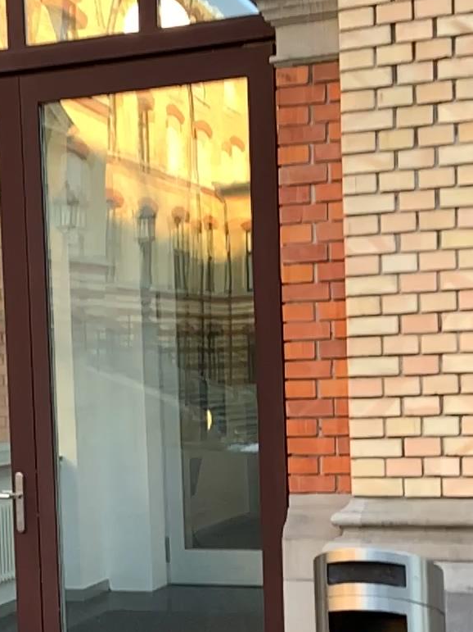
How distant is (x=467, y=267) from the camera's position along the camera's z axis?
4453mm

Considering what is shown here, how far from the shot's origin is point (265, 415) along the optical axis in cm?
485

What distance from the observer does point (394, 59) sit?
456cm

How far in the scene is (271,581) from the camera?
479cm

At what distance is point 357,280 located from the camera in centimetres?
459

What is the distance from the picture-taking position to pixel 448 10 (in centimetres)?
456

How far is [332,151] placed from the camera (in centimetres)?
469
